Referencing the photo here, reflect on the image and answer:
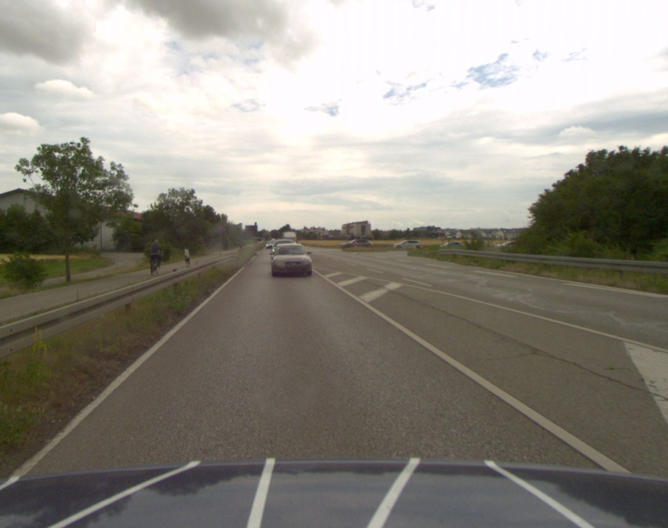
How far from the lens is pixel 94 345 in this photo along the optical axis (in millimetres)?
5676

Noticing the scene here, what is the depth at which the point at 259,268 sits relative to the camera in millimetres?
24950

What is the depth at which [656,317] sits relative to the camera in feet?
30.7

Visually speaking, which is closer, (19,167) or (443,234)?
(19,167)

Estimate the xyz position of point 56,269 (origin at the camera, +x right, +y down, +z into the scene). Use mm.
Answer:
(-22279, 447, 31104)

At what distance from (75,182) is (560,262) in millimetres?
20569

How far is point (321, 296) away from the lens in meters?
12.7

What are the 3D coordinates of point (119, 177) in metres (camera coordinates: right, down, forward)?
(-10.34, -4.10, 18.84)

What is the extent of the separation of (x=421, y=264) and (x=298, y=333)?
19.4 meters

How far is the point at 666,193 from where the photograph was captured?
27.9 m

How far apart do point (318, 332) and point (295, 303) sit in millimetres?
3473

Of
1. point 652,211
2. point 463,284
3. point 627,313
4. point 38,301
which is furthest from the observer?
point 652,211

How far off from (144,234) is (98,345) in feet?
220

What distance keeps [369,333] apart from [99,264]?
38.6 metres

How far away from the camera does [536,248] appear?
941 inches

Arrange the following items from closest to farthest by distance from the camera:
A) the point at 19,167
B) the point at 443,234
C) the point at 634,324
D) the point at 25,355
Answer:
the point at 25,355 < the point at 634,324 < the point at 19,167 < the point at 443,234

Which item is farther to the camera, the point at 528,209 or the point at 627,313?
the point at 528,209

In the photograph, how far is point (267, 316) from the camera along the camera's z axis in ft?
30.8

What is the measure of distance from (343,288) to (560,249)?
11.5m

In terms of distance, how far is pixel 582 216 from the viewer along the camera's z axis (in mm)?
26574

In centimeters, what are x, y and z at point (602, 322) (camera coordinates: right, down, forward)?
(477, 104, 871)

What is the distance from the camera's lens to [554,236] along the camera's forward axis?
2829cm

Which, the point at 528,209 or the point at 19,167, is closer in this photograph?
the point at 19,167
